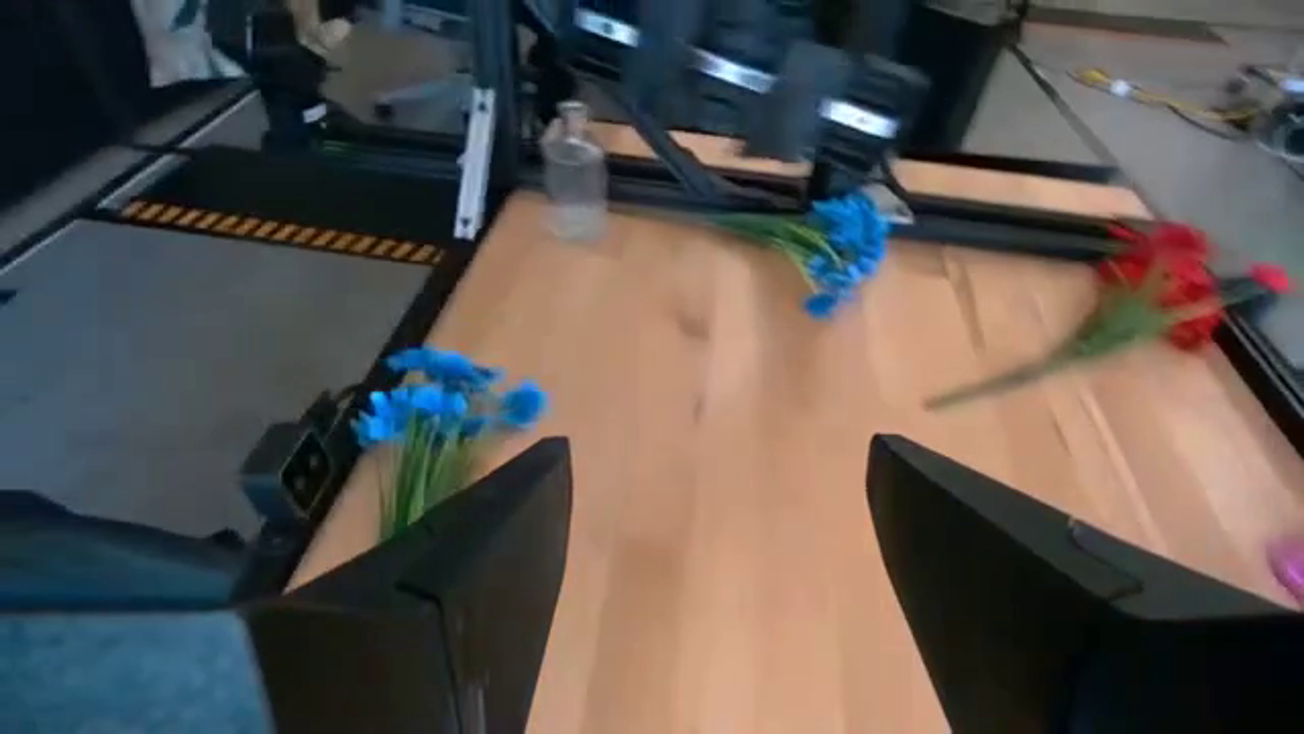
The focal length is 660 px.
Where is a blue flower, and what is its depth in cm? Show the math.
Pixel: (522, 406)
Edges: (503, 424), (539, 388)
Size in the image = √((539 - 503)² + (424 - 388)²) = 51 px
True size ≈ 3.9 cm
Distance = focal length × true size / size in the image = 660 × 3.9 / 51 = 50.5 cm
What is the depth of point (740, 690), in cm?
37.1
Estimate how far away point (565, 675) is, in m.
0.370
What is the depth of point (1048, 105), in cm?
315.7
